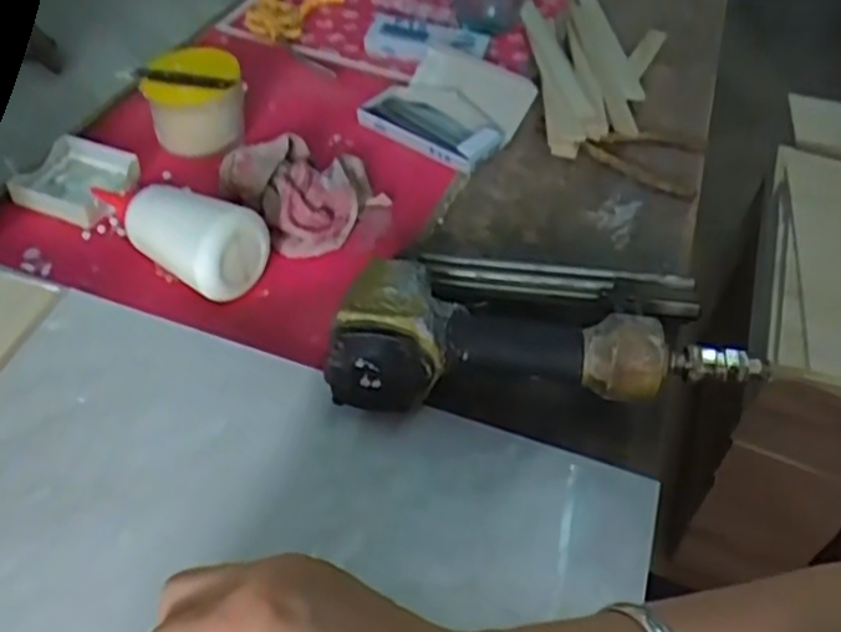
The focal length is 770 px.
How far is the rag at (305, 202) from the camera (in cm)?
61.1
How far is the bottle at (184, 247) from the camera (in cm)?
55.5
